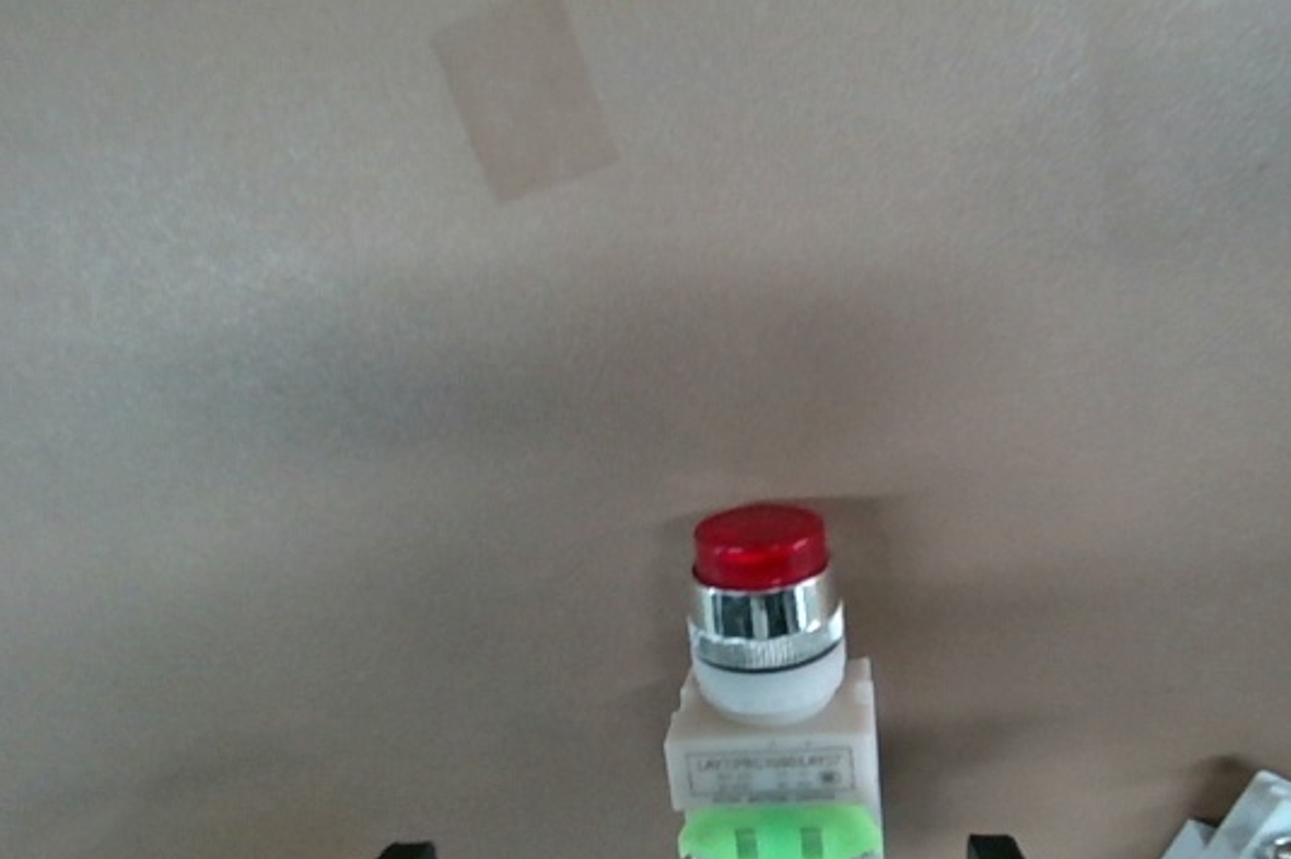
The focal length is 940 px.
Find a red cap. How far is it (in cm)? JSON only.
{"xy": [761, 546], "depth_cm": 15.7}
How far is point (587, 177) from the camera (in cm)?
16.1
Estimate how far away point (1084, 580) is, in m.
0.176
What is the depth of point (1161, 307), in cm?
16.0
